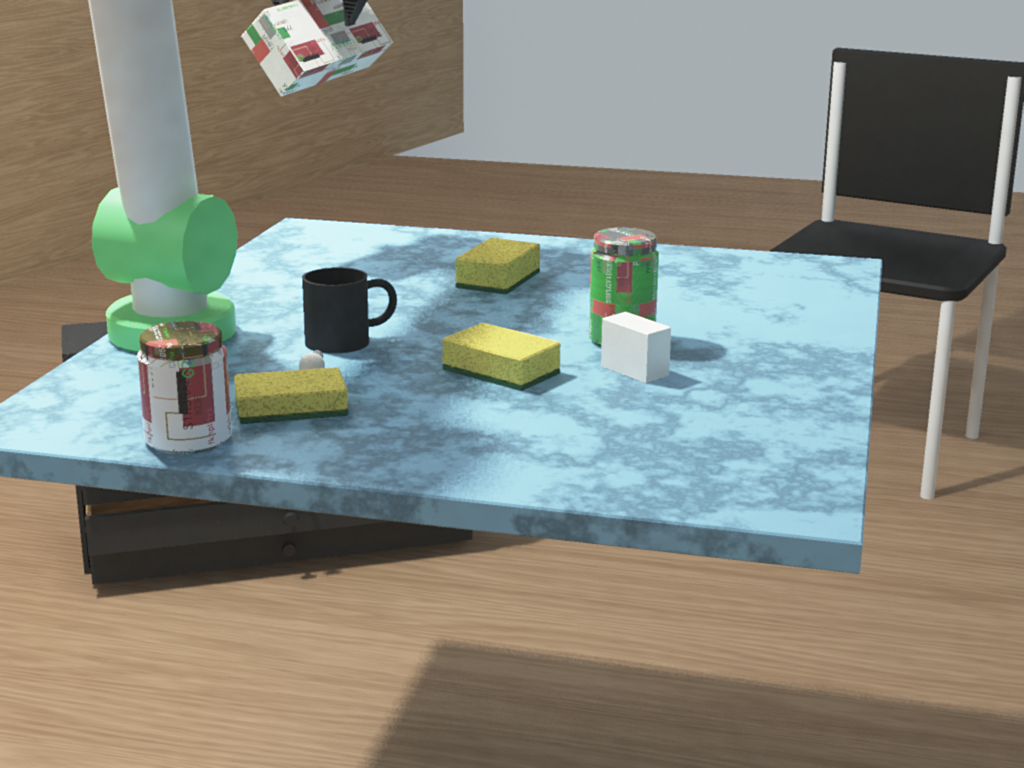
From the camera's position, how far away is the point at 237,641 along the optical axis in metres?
2.647

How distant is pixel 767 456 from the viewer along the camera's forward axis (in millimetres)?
1449

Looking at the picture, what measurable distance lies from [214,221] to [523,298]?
406mm

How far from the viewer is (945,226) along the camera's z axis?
531.4 centimetres

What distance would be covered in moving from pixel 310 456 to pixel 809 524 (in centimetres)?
46.4

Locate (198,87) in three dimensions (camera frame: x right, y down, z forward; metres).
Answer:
(-1.064, -1.007, 5.223)

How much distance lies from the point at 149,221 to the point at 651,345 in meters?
0.562

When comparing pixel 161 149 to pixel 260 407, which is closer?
pixel 260 407

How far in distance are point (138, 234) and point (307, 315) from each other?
203 mm

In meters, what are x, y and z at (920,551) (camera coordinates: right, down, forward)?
(0.792, 0.325, 2.984)

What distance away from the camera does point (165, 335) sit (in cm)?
143.2

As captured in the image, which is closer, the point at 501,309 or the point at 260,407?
the point at 260,407

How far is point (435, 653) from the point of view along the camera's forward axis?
2613 millimetres

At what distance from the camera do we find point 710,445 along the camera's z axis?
147.3 centimetres

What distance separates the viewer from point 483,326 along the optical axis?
169.2 cm

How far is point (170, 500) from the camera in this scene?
2.923m

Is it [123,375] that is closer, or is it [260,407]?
[260,407]
